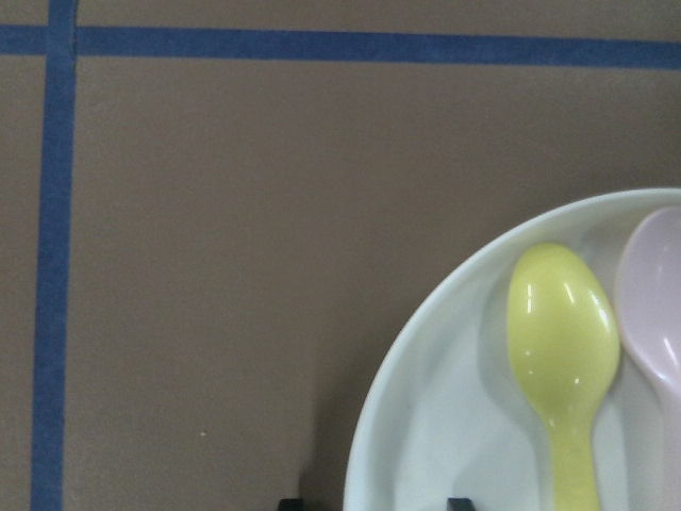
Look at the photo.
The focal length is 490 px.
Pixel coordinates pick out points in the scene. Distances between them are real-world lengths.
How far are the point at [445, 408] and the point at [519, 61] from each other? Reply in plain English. 4.6 in or so.
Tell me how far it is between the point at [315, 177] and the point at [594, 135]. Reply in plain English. They're about 3.7 in apart.
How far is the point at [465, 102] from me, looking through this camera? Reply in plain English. Roughly 6.5 in from the viewpoint.
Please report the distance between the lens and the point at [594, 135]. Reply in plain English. Roughly 6.5 in from the viewpoint.
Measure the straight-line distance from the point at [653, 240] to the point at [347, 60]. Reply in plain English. That's roughly 4.4 in.
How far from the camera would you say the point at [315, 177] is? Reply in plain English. 6.4 in.
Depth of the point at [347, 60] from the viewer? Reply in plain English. It's about 6.5 in away.
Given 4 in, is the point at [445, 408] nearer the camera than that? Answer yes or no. No
